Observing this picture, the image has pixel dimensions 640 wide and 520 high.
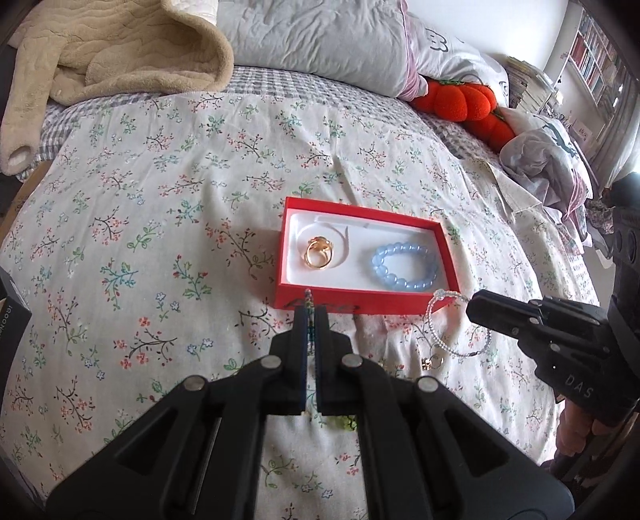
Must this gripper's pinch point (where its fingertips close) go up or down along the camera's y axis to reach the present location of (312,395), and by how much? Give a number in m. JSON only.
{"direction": "down", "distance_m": 0.078}

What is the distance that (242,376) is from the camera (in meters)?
0.070

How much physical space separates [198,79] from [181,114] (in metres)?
0.078

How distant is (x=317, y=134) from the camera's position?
0.387m

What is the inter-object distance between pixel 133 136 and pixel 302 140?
305 mm

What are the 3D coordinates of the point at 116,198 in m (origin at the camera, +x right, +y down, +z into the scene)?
(-0.245, -0.068, 0.236)

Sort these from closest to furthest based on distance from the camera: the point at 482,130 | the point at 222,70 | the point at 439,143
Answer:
the point at 222,70, the point at 439,143, the point at 482,130

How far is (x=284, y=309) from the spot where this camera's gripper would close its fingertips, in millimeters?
102

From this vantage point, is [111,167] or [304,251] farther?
[111,167]

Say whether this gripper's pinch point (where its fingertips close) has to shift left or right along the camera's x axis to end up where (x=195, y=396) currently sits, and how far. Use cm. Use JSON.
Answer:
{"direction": "left", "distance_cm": 3.4}

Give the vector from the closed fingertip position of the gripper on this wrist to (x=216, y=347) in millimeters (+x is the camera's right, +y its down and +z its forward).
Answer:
(-79, 47, 58)

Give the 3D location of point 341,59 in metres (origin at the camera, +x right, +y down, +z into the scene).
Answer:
(0.086, -0.510, 0.503)

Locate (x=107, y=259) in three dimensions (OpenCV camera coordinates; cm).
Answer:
(-21.4, 0.8, 19.5)

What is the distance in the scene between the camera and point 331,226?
0.249 meters

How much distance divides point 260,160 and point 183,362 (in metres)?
0.299

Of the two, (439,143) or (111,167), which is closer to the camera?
(111,167)

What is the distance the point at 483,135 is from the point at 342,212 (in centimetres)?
81.7

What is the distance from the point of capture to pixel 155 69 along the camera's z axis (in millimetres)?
374

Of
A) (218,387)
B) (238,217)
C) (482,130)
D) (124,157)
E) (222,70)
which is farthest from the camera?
(482,130)

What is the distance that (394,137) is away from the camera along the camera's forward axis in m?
0.427

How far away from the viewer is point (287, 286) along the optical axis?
0.183 metres

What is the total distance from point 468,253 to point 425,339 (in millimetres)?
173

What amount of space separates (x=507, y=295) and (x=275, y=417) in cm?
38.1

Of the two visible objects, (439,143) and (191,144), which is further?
(439,143)

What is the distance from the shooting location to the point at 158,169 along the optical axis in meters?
0.288

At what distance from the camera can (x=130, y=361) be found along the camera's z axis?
0.507ft

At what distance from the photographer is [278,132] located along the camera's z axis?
369 millimetres
